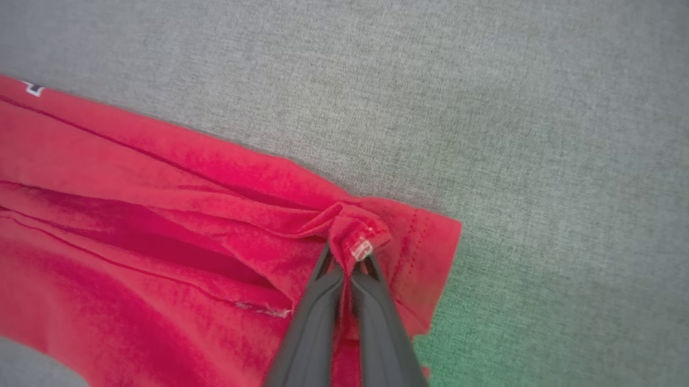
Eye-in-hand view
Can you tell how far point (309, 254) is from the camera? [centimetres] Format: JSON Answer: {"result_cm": 10.5}
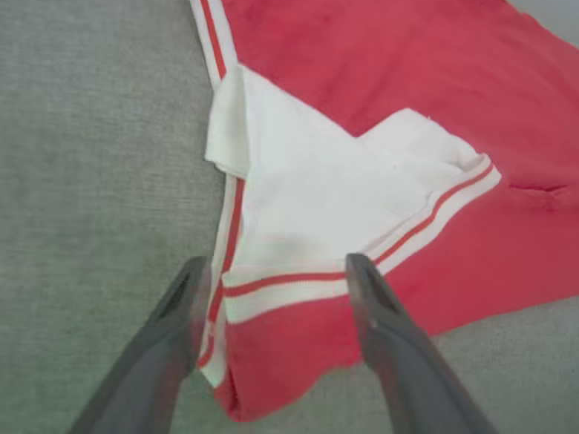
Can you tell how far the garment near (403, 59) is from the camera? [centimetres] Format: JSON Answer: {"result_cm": 21.7}
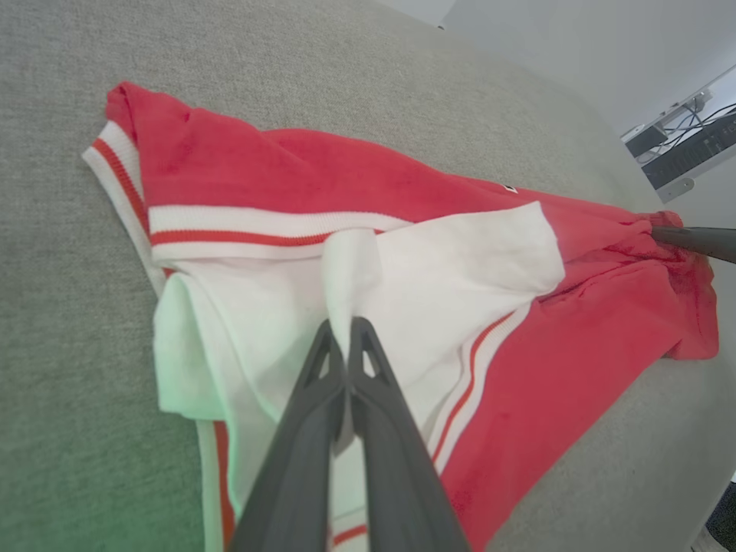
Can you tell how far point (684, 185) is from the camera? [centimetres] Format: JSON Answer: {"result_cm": 112.8}
